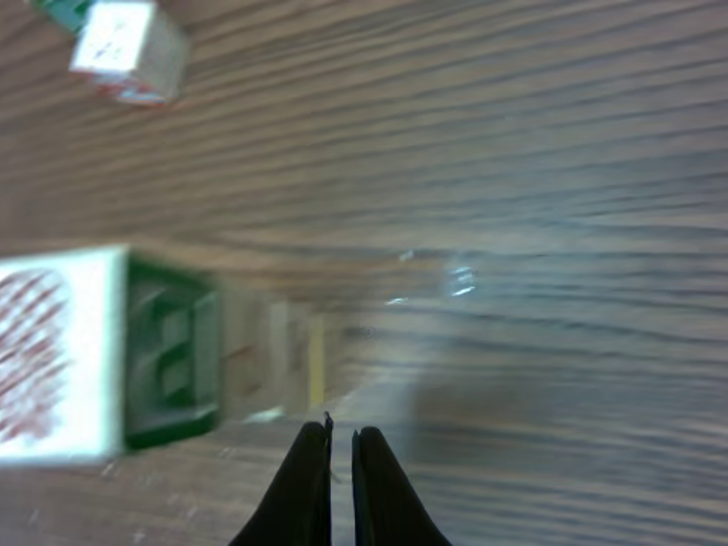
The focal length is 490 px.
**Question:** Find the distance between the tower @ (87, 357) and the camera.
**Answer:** 68 mm.

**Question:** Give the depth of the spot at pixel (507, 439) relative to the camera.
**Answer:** 166 mm.

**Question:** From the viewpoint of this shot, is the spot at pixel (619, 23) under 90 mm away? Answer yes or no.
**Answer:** No.

